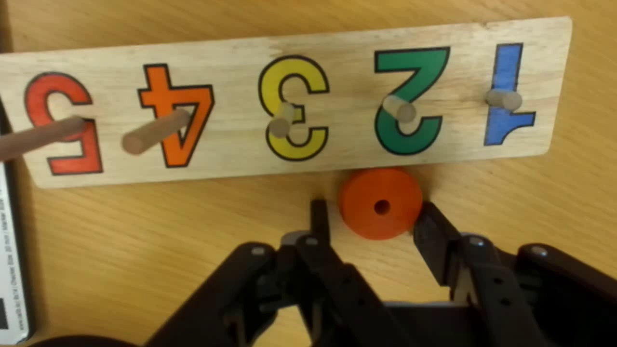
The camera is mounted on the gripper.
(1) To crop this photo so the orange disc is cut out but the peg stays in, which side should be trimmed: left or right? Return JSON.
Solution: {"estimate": "right"}
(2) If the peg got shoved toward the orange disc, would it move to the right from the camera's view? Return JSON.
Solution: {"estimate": "yes"}
